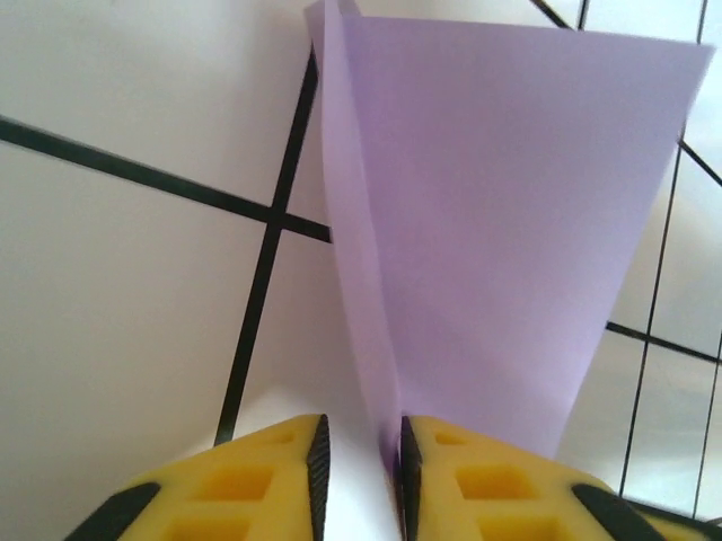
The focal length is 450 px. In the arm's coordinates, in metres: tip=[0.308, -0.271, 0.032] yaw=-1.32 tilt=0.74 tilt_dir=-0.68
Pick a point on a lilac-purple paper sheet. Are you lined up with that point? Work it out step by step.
Lilac-purple paper sheet: at (498, 154)
Spot straight below the gripper: (311, 405)
Error right in the image ~ 0.066 m
Error up in the image ~ 0.070 m
Image right, in the arm's axes = (cos(yaw), sin(yaw)) = (cos(-1.32), sin(-1.32)) = (0.248, -0.969)
Image up, in the arm's axes = (-sin(yaw), cos(yaw)) = (0.969, 0.248)
Move = error right * image right + error up * image up = 0.066 * (0.248, -0.969) + 0.070 * (0.969, 0.248) = (0.084, -0.047) m
New position = tip + move = (0.308, -0.271) + (0.084, -0.047) = (0.392, -0.318) m
Length of the move = sqrt(0.084**2 + (-0.047)**2) = 0.096 m
Lined up (within 0.02 m)? 0.096 >= 0.02, so no
